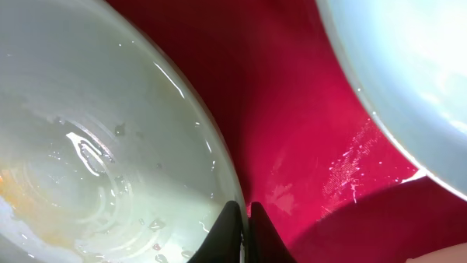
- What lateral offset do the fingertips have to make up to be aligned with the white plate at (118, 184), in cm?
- Left 5.4cm
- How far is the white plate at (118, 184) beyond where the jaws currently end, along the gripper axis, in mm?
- Around 15mm
